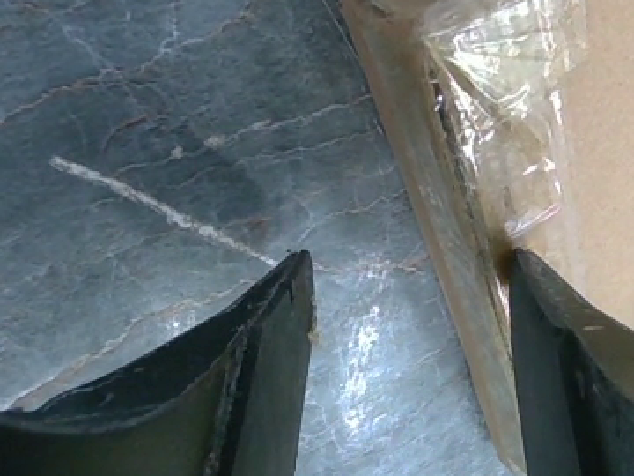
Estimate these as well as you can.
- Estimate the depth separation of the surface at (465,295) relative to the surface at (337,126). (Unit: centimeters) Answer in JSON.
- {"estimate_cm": 2.3}
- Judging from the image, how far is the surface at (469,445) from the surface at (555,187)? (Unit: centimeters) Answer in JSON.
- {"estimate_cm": 14.3}
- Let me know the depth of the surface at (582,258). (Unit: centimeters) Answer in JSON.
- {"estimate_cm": 15.8}
